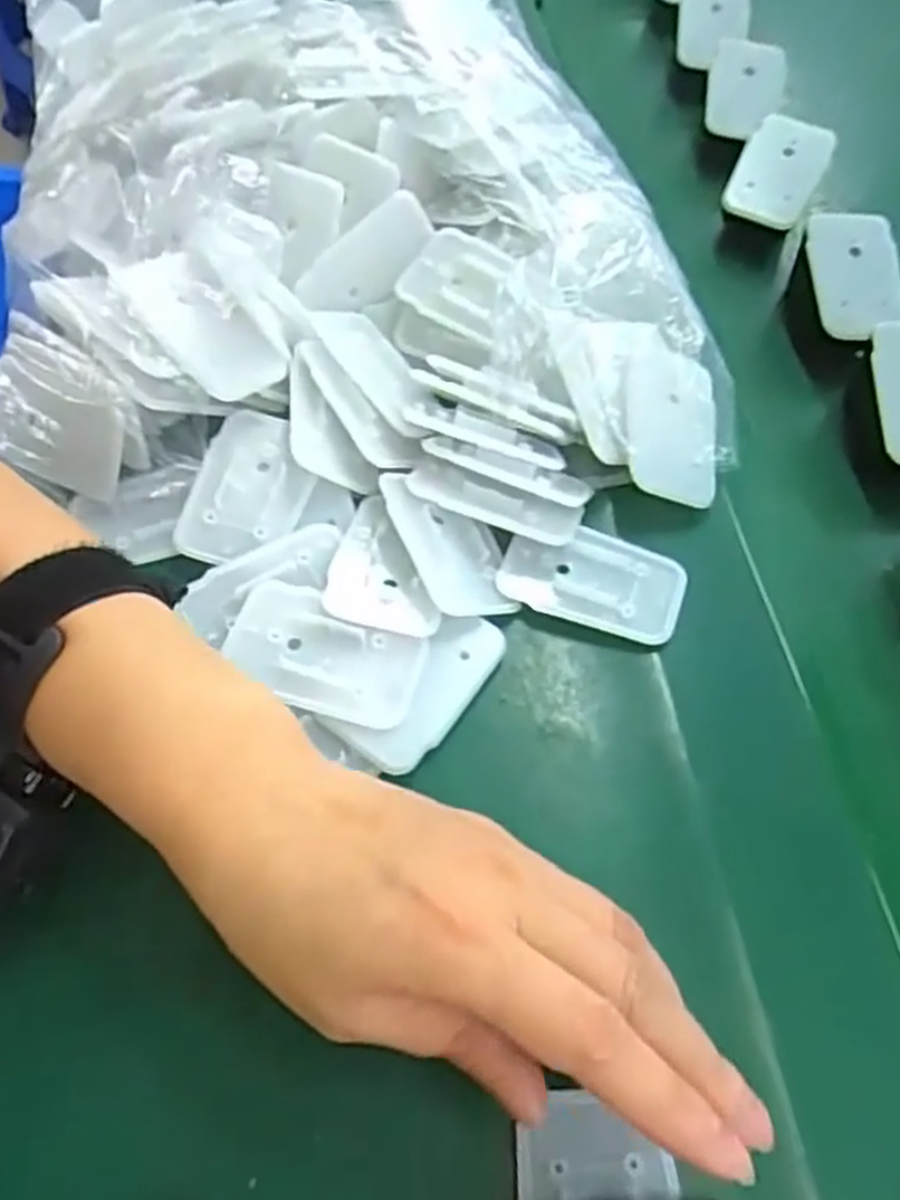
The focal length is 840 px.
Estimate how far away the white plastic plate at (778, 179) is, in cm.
43.9
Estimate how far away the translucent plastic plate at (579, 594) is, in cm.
32.6
